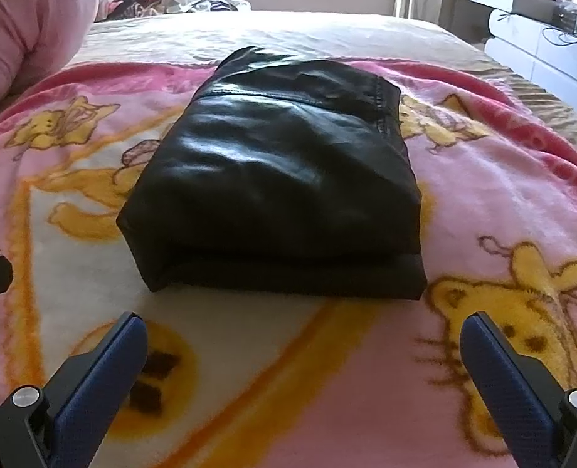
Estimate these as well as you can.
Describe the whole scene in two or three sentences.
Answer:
A shiny black folded item sits on a soft blanket printed with pink, yellow and cream cartoon-like patterns. The tips of a gripper point in from the lower left and lower right. Pink fabric bulges at the upper left, and a pale surface with some clutter is visible behind the blanket.
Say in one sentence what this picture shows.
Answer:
A folded black, leather-like item lies on a pink, yellow and cream printed blanket, with two dark gripper fingers reaching in from the bottom corners.
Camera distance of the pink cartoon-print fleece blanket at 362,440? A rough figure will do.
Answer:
7 inches.
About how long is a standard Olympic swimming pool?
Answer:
A standard Olympic swimming pool is 50 metres long.
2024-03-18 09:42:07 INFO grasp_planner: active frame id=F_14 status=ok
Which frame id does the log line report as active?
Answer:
The log line reports F_14 as the active frame id.
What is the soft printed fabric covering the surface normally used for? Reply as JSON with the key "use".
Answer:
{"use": "keeping a person warm, for example in bed"}
